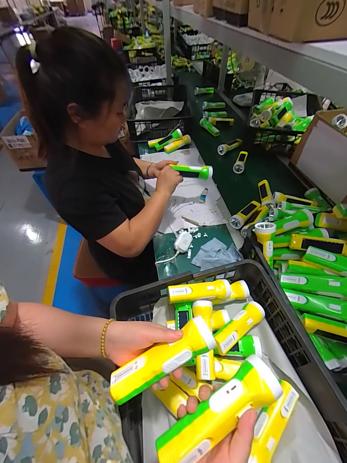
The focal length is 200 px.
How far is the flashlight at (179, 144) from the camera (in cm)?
113.8
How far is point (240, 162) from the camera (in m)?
1.001
